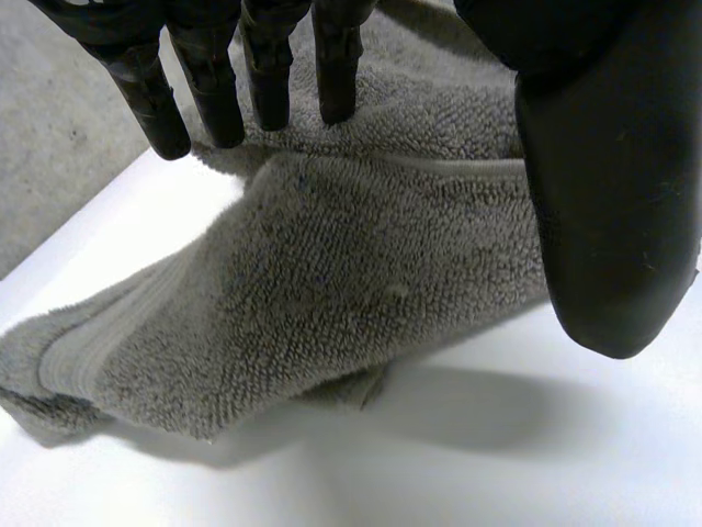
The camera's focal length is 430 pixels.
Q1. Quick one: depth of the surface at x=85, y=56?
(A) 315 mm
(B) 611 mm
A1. B

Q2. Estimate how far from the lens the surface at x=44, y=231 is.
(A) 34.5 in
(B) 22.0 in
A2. B

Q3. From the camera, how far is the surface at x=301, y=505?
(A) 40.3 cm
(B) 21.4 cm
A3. B

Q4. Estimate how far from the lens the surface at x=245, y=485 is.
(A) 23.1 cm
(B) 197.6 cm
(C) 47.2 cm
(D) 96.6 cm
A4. A

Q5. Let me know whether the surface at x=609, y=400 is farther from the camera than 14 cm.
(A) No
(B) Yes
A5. B

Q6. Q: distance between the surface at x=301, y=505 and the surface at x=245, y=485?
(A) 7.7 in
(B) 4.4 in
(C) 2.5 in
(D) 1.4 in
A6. D

